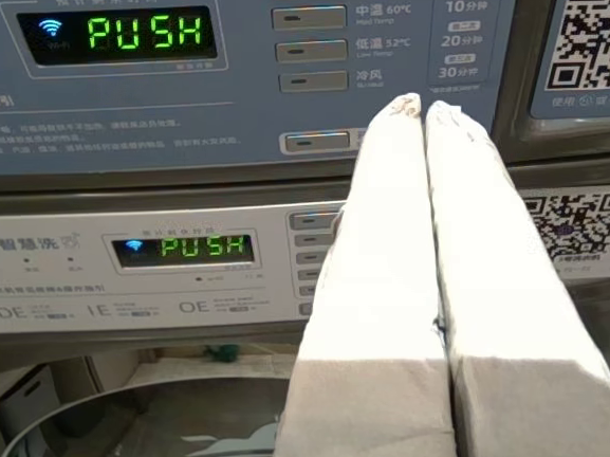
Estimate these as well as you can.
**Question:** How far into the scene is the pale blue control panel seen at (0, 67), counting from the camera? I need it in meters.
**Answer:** about 0.263 m

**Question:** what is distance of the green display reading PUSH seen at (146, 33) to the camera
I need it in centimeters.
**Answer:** about 25.5 cm

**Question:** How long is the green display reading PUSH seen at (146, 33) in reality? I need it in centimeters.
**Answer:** about 6.9 cm

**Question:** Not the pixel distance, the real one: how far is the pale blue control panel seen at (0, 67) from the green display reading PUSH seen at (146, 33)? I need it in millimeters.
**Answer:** about 60 mm

